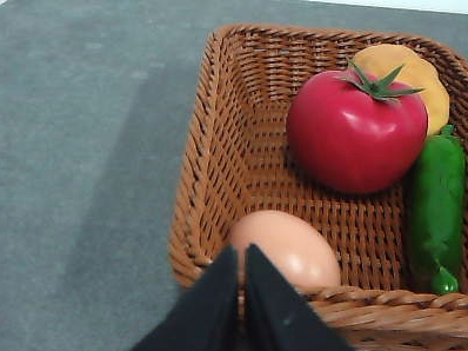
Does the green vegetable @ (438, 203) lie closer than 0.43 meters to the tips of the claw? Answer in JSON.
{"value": true}
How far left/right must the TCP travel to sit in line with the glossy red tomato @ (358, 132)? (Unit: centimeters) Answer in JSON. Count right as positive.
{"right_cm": 6.3}
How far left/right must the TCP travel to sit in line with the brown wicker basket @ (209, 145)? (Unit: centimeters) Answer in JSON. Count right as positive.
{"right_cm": -1.8}
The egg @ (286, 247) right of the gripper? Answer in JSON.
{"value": true}
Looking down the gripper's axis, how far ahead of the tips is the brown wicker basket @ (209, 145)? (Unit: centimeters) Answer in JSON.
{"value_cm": 15.7}
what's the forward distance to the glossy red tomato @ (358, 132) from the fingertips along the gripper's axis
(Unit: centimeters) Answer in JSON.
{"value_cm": 17.2}
